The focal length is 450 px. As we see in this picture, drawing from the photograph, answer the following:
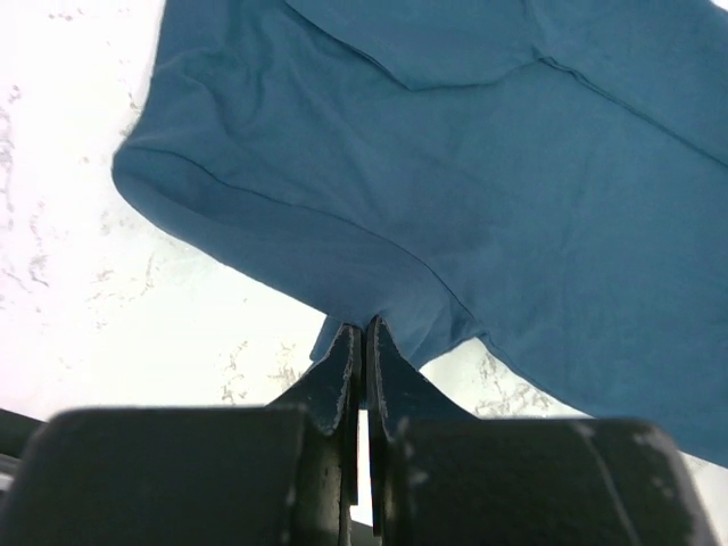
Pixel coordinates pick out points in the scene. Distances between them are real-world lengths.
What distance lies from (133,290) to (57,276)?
1.90 inches

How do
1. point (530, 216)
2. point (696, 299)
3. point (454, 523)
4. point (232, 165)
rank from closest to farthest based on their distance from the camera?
point (454, 523), point (232, 165), point (530, 216), point (696, 299)

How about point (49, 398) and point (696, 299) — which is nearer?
point (49, 398)

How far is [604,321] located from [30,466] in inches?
14.53

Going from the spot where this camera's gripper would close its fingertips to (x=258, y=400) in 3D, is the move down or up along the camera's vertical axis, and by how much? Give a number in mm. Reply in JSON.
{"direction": "down", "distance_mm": 68}

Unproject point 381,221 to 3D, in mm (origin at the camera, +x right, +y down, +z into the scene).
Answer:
(8, -36, 305)

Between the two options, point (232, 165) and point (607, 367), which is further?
point (607, 367)

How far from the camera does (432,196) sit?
0.315 m

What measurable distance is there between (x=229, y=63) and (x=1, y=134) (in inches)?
5.98

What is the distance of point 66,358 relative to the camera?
0.289 meters

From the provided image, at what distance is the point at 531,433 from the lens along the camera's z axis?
3.3 centimetres

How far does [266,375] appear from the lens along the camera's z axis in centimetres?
30.7

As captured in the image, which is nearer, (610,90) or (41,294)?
(41,294)

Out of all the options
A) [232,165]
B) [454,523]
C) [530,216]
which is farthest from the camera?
[530,216]

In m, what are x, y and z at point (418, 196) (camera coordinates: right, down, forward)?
(0.033, -0.055, 0.312)

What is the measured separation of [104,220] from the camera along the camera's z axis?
29.0cm

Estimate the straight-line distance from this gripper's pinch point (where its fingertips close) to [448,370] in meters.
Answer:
0.191

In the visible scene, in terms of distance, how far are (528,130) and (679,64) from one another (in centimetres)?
13.4

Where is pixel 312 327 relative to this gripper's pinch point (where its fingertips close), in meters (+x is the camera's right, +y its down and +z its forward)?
(-0.039, 0.018, 0.161)

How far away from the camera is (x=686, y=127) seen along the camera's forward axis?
0.344m

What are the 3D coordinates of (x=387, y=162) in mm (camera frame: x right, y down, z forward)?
(12, -78, 307)

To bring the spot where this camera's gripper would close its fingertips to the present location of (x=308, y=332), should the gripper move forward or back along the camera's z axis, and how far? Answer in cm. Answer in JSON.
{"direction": "forward", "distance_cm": 16.1}

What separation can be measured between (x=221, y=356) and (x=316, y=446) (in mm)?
282

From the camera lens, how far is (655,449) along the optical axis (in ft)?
0.105

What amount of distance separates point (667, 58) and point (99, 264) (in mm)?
439

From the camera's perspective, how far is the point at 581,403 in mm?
336

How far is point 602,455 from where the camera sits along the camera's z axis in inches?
1.24
